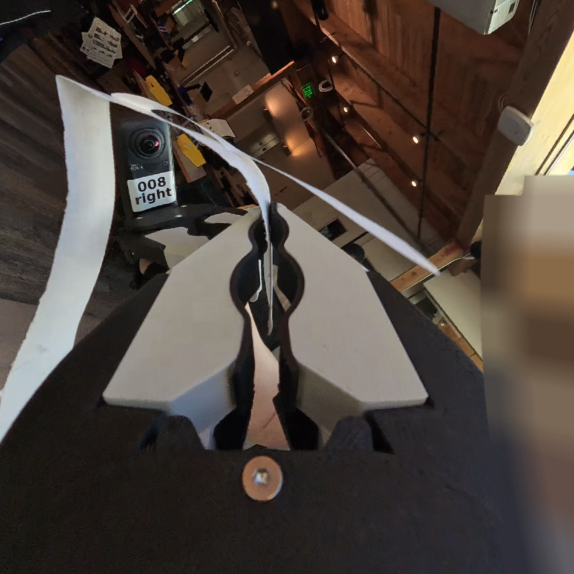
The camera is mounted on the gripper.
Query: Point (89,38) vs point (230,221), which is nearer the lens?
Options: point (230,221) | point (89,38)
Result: point (230,221)
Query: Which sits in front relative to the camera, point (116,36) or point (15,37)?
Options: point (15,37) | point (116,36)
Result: point (15,37)
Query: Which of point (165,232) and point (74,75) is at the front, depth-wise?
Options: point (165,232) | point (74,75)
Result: point (165,232)
